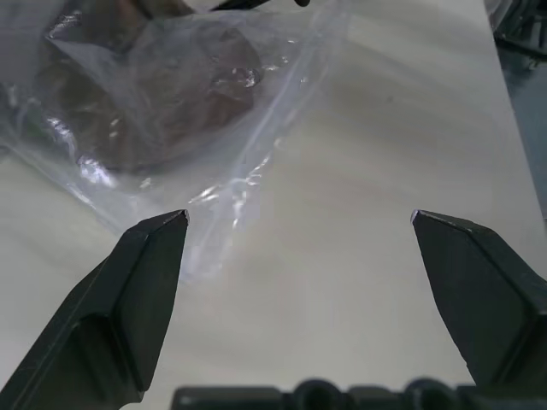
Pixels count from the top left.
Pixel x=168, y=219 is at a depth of 89 millimetres.
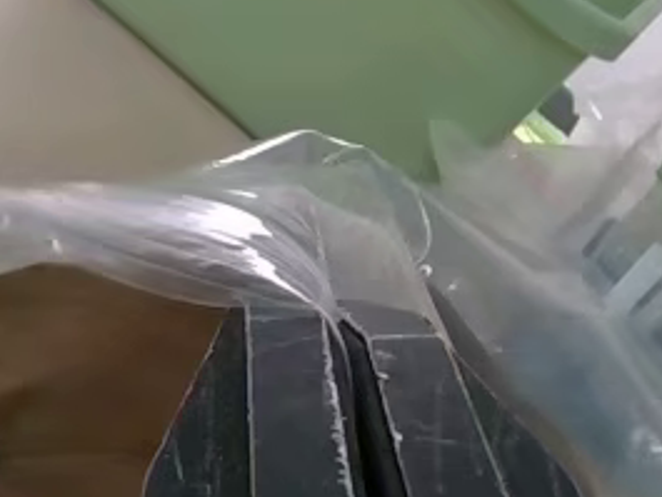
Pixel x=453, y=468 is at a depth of 70 millimetres.
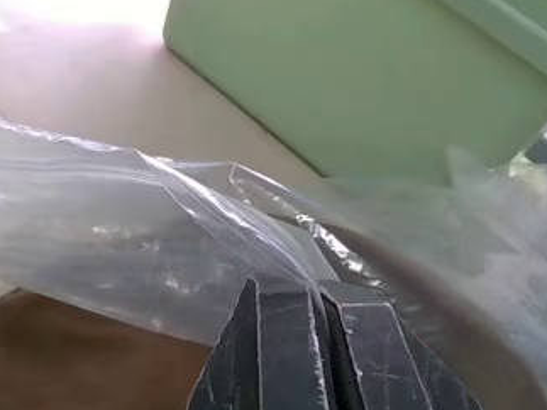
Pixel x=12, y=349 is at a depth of 169 millimetres.
